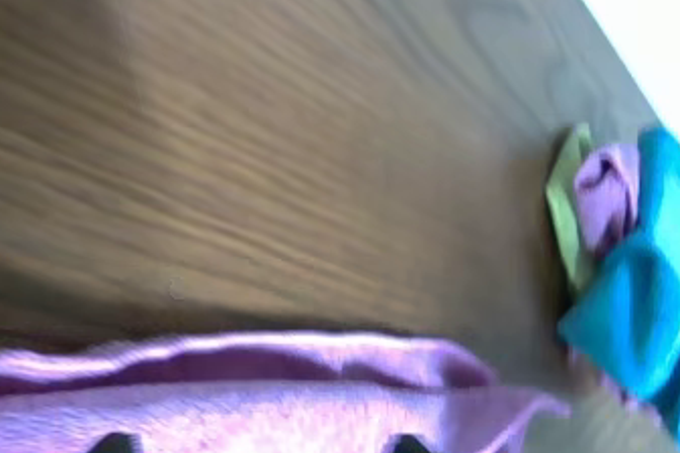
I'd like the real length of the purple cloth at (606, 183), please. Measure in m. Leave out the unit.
0.074
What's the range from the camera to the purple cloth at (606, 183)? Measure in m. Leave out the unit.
0.433
